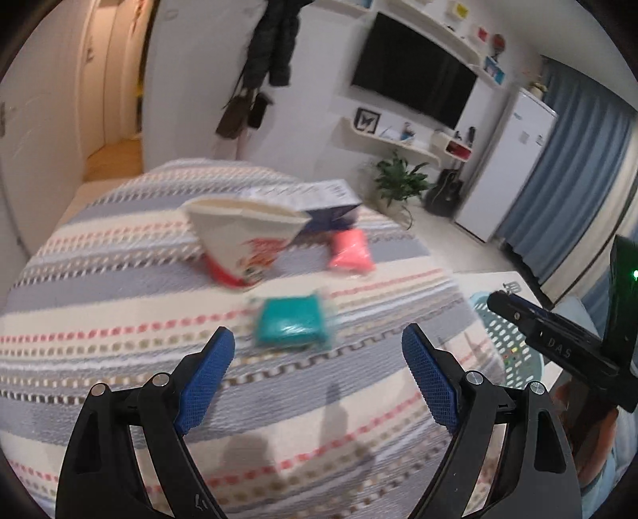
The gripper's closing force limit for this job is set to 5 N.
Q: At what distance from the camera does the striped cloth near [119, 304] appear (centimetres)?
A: That's 15.2 centimeters.
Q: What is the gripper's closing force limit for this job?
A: The closing force limit is 5 N.
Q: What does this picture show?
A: A gripper reaches towards a cloth-covered table holding a paper tub and small packets, in a room with a wall-mounted television, a plant and a guitar.
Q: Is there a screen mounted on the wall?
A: Yes, a screen is mounted on the wall.
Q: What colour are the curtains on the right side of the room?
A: Blue and cream
